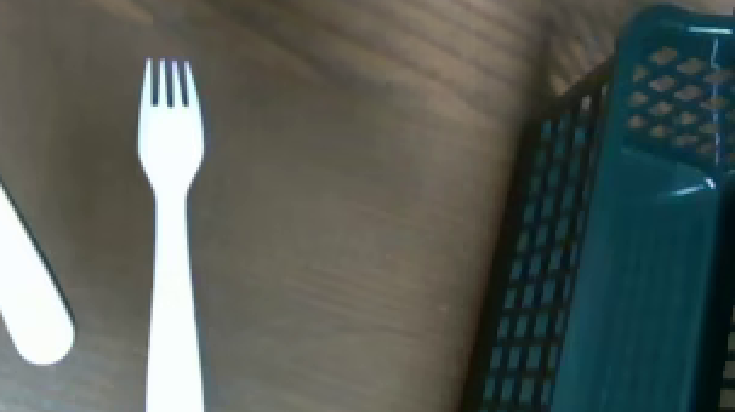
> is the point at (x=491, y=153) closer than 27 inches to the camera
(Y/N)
Y
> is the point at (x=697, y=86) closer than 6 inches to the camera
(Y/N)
N
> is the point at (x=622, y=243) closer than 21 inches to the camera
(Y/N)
Y
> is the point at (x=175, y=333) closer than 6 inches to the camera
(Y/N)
N
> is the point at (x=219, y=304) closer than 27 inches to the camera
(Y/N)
Y
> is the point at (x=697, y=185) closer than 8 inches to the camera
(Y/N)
N
